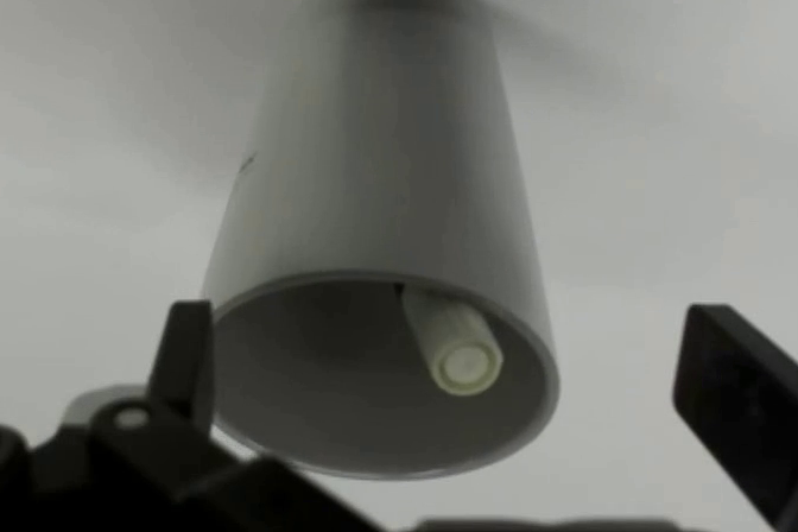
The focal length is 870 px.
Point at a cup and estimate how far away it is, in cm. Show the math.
Pixel: (373, 157)
Edges: (213, 251), (530, 215)
Apparent size = √((530 - 213)² + (251 - 215)²) = 319 px
Actual size ≈ 7.4 cm
Distance from the camera = focal length × actual size / apparent size = 870 × 7.4 / 319 = 20.2 cm
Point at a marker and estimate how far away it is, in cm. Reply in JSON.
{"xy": [456, 350], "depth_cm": 16.1}
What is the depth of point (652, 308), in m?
0.358
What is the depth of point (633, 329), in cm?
37.0
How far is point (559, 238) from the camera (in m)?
0.333
